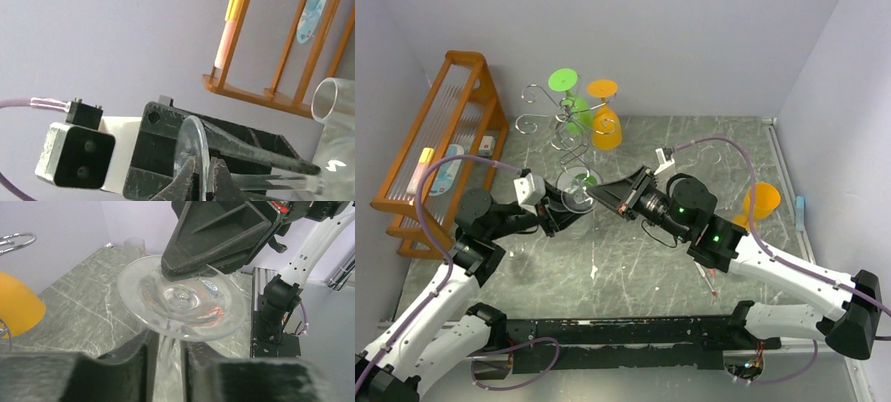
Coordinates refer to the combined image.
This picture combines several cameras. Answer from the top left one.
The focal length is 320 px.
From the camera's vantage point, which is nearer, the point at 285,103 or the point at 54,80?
the point at 285,103

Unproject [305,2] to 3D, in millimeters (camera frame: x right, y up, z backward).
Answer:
(238, 182, -583)

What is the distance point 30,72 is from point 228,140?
1.935 feet

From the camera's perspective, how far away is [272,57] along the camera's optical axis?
0.671m

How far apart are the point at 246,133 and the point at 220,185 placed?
0.128 meters

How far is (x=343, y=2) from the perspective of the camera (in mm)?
652

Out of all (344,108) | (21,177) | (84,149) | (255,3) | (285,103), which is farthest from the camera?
(21,177)

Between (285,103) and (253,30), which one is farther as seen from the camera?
(253,30)

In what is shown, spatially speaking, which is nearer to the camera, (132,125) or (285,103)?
(132,125)

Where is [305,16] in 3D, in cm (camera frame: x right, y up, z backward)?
(22.5, 14.7, -54.6)

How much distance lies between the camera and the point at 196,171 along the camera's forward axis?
0.390 feet

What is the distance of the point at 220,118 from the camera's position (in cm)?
69.4

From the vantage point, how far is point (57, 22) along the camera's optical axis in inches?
26.13

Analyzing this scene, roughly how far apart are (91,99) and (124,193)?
0.495 meters

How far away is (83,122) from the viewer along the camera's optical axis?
23.0 centimetres

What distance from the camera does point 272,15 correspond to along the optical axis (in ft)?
2.154

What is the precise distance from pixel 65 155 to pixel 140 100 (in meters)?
0.471

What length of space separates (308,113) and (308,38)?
0.129 meters

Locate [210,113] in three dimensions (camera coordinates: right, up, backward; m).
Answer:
(0.073, -0.030, -0.693)

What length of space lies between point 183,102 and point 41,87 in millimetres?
285

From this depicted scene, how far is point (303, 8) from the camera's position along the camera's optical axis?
58.7 centimetres

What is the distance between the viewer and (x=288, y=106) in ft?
1.695

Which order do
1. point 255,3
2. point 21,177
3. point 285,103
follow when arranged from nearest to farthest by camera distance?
point 285,103 → point 255,3 → point 21,177
